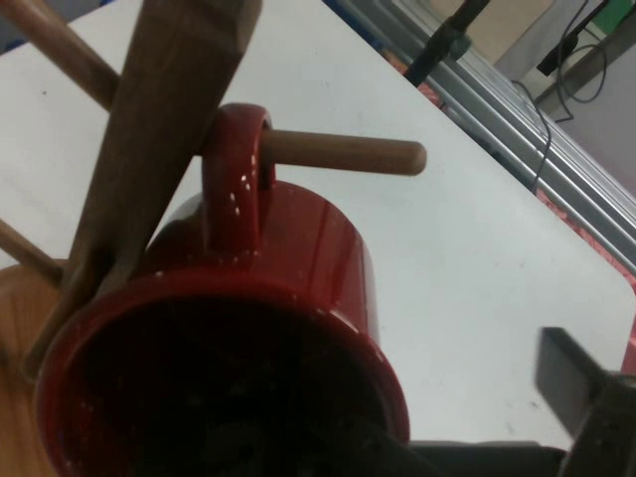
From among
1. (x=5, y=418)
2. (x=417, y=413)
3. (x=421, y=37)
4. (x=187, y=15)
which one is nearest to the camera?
(x=187, y=15)

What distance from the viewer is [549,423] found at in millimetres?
565

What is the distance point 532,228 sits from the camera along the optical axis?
2.293ft

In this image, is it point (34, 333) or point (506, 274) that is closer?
point (34, 333)

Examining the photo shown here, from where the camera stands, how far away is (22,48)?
18.42 inches

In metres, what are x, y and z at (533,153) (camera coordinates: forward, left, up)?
(0.935, -0.331, 0.130)

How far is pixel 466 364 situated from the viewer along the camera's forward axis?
0.55 m

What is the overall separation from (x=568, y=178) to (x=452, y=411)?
21.96 inches

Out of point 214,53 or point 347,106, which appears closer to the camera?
point 214,53

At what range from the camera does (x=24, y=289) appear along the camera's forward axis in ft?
1.23

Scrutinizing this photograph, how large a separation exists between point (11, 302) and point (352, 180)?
0.33 m

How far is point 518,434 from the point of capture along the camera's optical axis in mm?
539

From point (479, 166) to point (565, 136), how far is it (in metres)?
0.33

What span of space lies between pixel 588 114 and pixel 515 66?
6.06 inches

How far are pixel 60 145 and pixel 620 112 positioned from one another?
91.8 cm

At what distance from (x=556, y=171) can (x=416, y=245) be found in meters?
0.45

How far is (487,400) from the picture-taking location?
54.0cm

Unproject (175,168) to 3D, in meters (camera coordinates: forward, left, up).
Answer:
(0.156, 0.037, 0.018)

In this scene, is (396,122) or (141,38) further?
(396,122)

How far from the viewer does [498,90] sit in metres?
0.94

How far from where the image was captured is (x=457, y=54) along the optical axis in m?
0.77

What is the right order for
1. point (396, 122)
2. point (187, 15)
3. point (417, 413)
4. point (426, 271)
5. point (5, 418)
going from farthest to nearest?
point (396, 122), point (426, 271), point (417, 413), point (5, 418), point (187, 15)

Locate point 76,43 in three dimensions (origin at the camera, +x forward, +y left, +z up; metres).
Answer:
(0.151, 0.060, 0.048)
